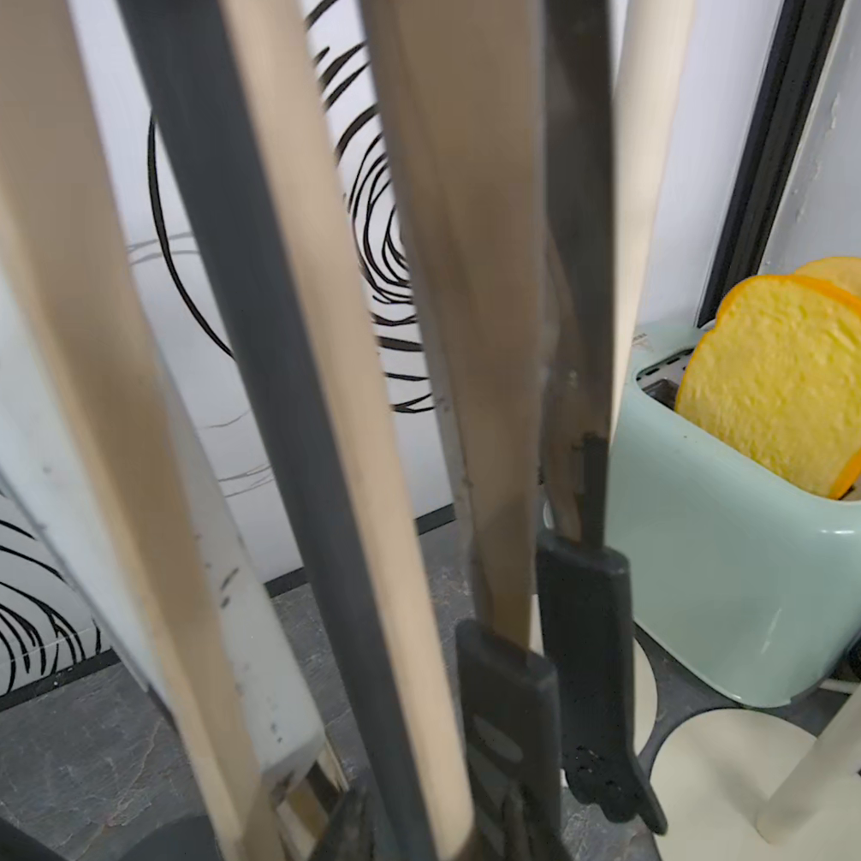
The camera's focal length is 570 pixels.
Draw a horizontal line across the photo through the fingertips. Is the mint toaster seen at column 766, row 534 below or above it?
Above

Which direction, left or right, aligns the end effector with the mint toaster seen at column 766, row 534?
Right

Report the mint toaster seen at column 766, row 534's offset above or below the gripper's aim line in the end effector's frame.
Down by 3 in

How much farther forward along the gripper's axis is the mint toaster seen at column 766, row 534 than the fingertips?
8 in

